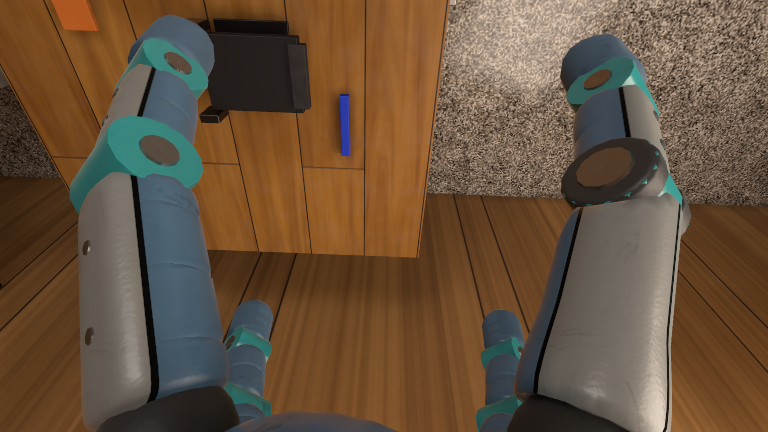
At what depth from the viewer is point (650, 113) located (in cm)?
6.8

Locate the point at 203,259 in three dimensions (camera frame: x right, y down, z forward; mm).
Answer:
(-27, 7, 55)

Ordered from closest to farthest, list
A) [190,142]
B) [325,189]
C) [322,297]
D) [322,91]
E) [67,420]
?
1. [190,142]
2. [322,91]
3. [325,189]
4. [67,420]
5. [322,297]

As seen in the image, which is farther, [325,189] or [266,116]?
[325,189]

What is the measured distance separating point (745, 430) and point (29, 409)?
74.76 inches

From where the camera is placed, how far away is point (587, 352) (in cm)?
4.4

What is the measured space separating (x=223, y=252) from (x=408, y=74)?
43.92 inches

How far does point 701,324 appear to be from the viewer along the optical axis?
50.03 inches

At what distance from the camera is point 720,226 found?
5.721ft

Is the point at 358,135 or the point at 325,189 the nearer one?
the point at 358,135

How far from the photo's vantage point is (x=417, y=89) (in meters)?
0.721

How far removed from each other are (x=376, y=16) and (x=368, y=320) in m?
0.914

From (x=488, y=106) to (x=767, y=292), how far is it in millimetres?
1284

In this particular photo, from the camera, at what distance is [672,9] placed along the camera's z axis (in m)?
1.388

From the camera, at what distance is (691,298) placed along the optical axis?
1.367 metres

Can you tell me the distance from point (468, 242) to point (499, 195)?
0.443 meters

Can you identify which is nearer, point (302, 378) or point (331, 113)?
point (331, 113)

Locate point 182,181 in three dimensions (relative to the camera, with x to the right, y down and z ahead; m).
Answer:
(-0.033, -0.006, 0.060)

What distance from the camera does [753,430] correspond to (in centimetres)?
98.9

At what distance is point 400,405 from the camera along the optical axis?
1.009 meters

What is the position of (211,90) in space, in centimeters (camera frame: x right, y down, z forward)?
(-31.1, -22.6, 66.4)

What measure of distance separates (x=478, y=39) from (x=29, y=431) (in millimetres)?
1849

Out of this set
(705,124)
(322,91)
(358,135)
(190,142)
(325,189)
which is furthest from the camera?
(705,124)
